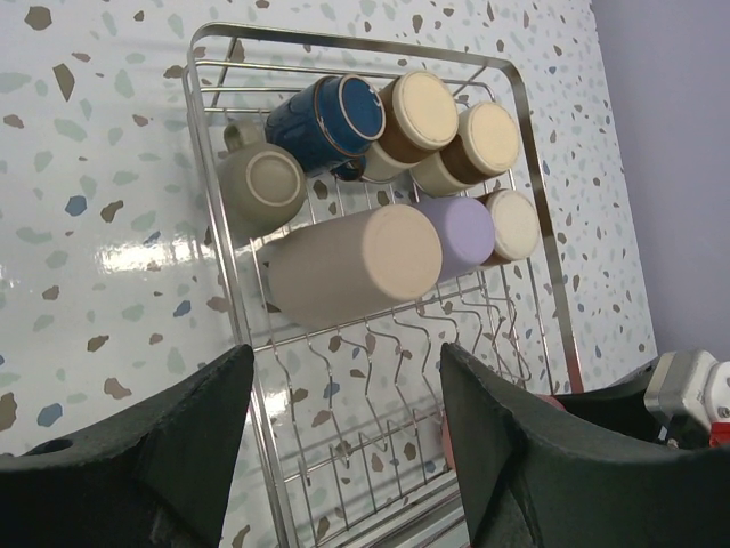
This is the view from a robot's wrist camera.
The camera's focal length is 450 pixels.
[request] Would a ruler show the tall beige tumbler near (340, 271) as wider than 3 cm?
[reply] Yes.
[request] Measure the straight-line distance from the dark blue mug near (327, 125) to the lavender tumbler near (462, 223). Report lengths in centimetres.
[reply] They're about 12.1 cm apart.
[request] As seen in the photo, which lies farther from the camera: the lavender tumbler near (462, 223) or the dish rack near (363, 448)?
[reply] The more distant is the dish rack.
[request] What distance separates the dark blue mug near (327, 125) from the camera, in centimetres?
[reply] About 31.8 cm.
